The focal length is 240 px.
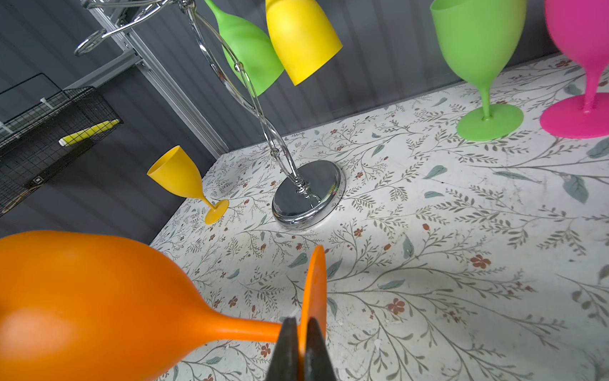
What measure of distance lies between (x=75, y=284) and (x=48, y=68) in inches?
30.37

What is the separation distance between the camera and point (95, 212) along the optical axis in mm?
626

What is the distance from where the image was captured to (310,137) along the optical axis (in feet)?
1.99

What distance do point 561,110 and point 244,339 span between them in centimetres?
41.6

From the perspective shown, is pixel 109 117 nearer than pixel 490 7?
No

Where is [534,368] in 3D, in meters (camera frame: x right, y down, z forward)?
(0.166, 0.120, 0.174)

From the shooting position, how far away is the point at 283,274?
1.161 feet

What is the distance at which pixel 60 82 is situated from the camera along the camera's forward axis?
59.0cm

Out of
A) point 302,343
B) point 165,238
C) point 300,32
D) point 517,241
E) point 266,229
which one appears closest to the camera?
point 302,343

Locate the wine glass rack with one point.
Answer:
(307, 192)

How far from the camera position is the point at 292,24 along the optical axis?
0.963 feet

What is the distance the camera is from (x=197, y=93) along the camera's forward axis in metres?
0.78

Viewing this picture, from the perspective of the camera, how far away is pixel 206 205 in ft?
2.16

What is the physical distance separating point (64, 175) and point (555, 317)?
88.9 cm

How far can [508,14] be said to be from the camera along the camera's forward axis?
0.24 m

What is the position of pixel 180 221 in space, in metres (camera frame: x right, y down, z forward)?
(-0.350, 0.083, 0.673)

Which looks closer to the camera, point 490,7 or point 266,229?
point 490,7

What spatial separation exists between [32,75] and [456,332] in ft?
3.00
